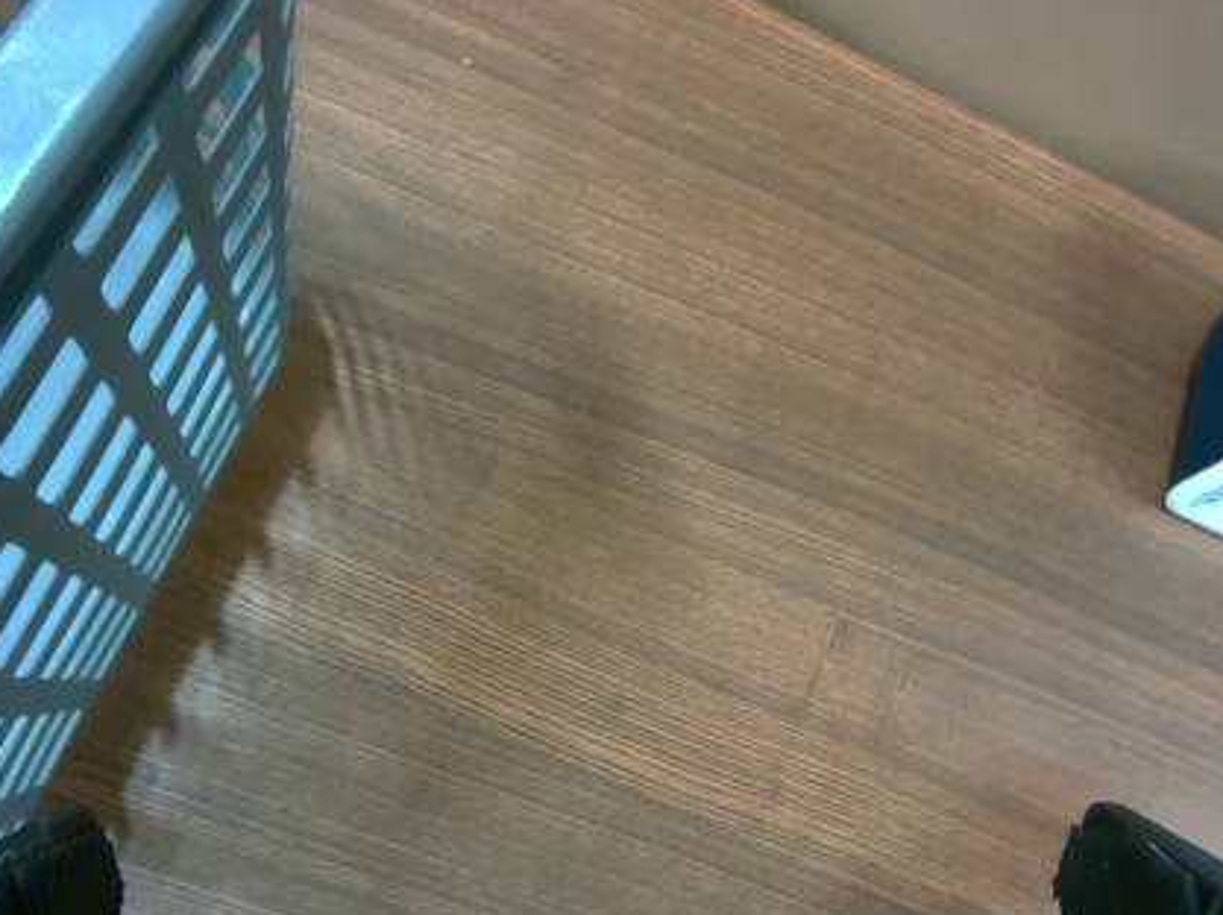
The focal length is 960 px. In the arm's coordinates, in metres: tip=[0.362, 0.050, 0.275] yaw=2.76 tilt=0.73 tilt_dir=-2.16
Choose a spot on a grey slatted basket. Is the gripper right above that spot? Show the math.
Grey slatted basket: pixel (1, 230)
Going straight down, the gripper lands at: (454, 789)
Error right in the image ≈ -0.067 m
Error up in the image ≈ 0.067 m
Image right, in the arm's axes = (cos(yaw), sin(yaw)) = (cos(2.76), sin(2.76)) = (-0.928, 0.372)
Image up, in the arm's axes = (-sin(yaw), cos(yaw)) = (-0.372, -0.928)
Move = error right · image right + error up · image up = -0.067 · (-0.928, 0.372) + 0.067 · (-0.372, -0.928) = (0.037, -0.087) m
New position = tip + move = (0.362, 0.050) + (0.037, -0.087) = (0.399, -0.037) m
Distance to move = √(0.037² + (-0.087)²) = 0.095 m
Lined up (within 0.02 m)? 0.095 ≥ 0.02, so no
